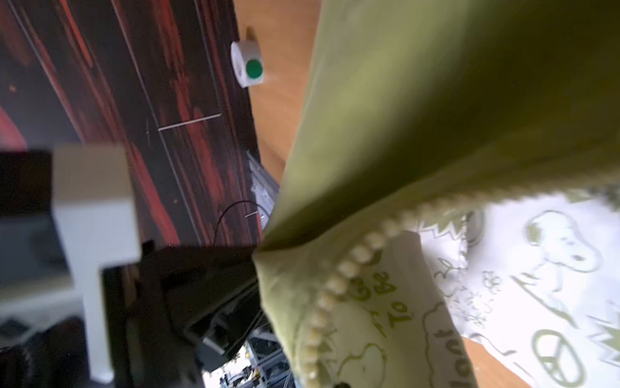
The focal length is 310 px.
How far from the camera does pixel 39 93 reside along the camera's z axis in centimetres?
48.2

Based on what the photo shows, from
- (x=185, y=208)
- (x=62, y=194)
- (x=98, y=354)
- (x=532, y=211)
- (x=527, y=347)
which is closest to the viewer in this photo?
(x=62, y=194)

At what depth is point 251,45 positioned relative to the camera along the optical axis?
44.9 cm

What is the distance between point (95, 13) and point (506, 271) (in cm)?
58.2

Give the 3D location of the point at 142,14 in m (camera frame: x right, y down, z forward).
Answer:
(-0.246, -0.246, 0.502)

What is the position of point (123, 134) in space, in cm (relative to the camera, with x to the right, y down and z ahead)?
(-31.1, -9.0, 55.4)

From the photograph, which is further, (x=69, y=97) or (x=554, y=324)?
(x=69, y=97)

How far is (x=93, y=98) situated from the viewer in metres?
0.51

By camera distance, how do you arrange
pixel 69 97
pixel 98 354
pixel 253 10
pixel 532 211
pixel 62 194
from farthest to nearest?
pixel 69 97
pixel 253 10
pixel 532 211
pixel 98 354
pixel 62 194

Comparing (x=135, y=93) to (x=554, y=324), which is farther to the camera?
(x=135, y=93)

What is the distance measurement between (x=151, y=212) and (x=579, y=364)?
2.177 ft

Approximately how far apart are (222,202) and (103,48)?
318mm

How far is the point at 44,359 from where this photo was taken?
14.3cm

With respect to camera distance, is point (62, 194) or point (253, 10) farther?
point (253, 10)

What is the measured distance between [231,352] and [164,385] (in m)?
0.05

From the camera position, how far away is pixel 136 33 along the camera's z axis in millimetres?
508

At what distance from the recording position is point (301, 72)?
0.36 m

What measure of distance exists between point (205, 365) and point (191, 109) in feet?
1.68

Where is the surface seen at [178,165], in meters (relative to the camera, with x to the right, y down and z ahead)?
(-0.248, -0.048, 0.621)

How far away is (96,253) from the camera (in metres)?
0.10

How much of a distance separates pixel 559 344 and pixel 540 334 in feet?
0.04

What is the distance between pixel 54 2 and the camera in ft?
1.49

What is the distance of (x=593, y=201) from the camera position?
0.446 feet
